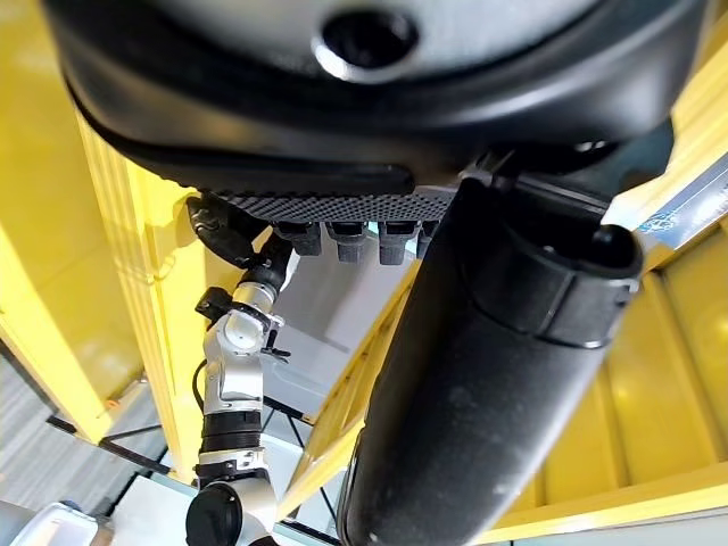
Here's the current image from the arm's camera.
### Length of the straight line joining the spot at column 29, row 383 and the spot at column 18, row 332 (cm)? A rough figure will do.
around 43 centimeters

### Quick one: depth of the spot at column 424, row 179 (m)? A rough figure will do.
around 0.06 meters

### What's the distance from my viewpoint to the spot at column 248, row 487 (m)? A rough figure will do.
around 0.43 meters

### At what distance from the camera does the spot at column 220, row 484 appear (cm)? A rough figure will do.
around 42 centimeters

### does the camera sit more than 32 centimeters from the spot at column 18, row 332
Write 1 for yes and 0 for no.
1

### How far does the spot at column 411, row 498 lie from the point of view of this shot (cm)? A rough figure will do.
around 8 centimeters

